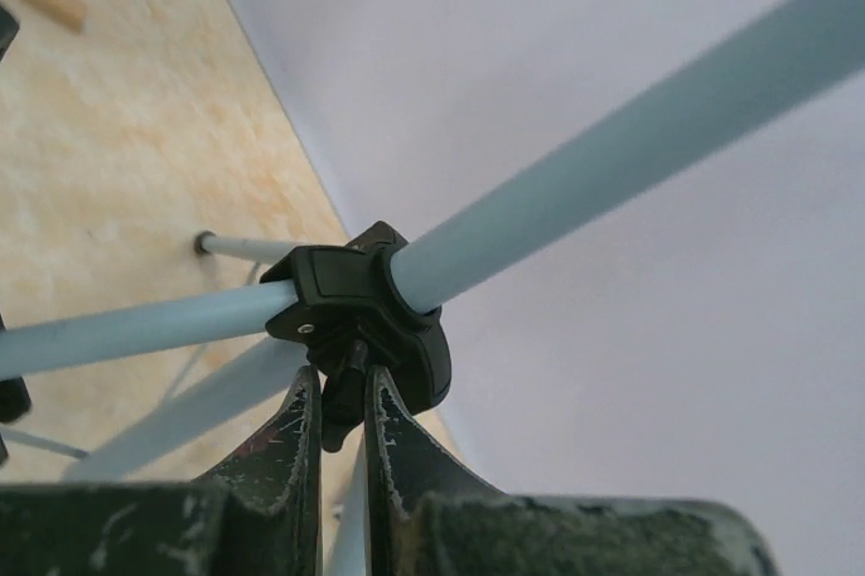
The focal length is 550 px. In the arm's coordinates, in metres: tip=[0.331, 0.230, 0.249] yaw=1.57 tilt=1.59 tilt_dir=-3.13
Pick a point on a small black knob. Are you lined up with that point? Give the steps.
Small black knob: at (344, 378)
Spot straight below the gripper: (32, 567)
Error right in the image ≈ -0.009 m, ignoring height (the point only appears right of the landing spot because of the viewpoint)
Error up in the image ≈ -0.008 m, ignoring height (the point only appears above the landing spot because of the viewpoint)
Image right, in the arm's axes = (cos(yaw), sin(yaw)) = (cos(1.57), sin(1.57)) = (0.001, 1.000)
Image up, in the arm's axes = (-sin(yaw), cos(yaw)) = (-1.000, 0.001)
Move = error right · image right + error up · image up = -0.009 · (0.001, 1.000) + (-0.008) · (-1.000, 0.001) = (0.008, -0.009) m
Goal = tip + move = (0.331, 0.230) + (0.008, -0.009) = (0.339, 0.221) m
Length of the move = √(0.008² + (-0.009)²) = 0.012 m
Lined up (within 0.02 m)? 0.012 < 0.02, so yes
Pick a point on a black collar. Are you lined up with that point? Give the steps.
Black collar: at (363, 303)
Spot straight below the gripper: (32, 567)
Error right in the image ≈ -0.011 m, ignoring height (the point only appears right of the landing spot because of the viewpoint)
Error up in the image ≈ 0.010 m
Image right, in the arm's axes = (cos(yaw), sin(yaw)) = (cos(1.57), sin(1.57)) = (0.001, 1.000)
Image up, in the arm's axes = (-sin(yaw), cos(yaw)) = (-1.000, 0.001)
Move = error right · image right + error up · image up = -0.011 · (0.001, 1.000) + 0.010 · (-1.000, 0.001) = (-0.010, -0.011) m
Goal = tip + move = (0.331, 0.230) + (-0.010, -0.011) = (0.321, 0.219) m
Length of the move = √((-0.010)² + (-0.011)²) = 0.015 m
Lined up (within 0.02 m)? 0.015 < 0.02, so yes
